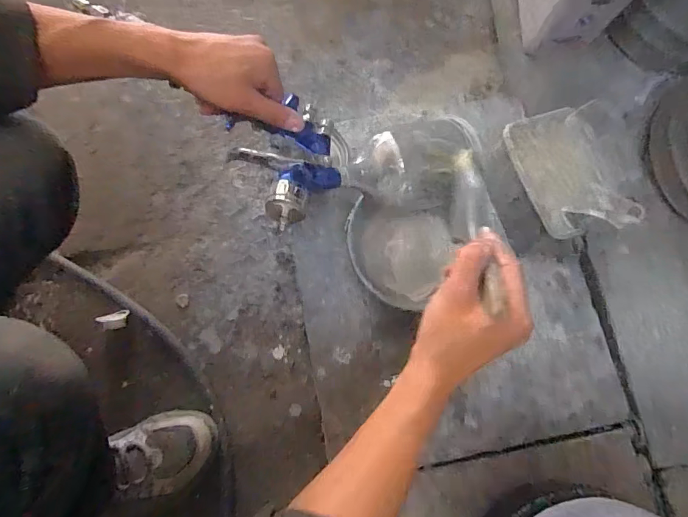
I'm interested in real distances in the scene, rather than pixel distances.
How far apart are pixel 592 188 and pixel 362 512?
43.5 cm

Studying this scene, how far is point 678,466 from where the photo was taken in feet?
1.728

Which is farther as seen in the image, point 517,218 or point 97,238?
point 97,238

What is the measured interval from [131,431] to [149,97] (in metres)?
0.525

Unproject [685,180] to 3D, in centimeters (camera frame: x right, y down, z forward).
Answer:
(47.9, -10.9, 58.4)

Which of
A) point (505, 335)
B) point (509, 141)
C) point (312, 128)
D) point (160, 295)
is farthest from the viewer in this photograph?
point (160, 295)

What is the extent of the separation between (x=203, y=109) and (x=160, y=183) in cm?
31.8

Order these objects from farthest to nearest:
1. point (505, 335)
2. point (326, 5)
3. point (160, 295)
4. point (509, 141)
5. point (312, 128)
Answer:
point (326, 5) > point (160, 295) > point (509, 141) > point (312, 128) > point (505, 335)

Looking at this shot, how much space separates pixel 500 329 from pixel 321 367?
0.989 feet

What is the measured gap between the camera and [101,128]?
0.690 m

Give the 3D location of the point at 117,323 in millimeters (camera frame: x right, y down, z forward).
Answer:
(-328, 94, 603)

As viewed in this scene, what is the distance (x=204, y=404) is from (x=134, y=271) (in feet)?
0.765

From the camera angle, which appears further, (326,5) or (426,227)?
(326,5)

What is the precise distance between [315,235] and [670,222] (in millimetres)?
523

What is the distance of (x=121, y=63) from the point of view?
1.104 ft

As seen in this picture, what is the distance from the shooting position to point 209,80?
36.0cm

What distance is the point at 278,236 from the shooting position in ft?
2.150

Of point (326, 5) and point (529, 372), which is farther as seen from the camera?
point (326, 5)

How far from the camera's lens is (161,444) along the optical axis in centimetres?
52.9

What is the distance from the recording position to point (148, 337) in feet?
2.014

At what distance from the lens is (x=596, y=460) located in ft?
1.733

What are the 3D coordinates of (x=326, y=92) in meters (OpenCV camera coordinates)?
(-0.030, -0.281, 0.704)

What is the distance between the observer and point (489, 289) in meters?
0.310
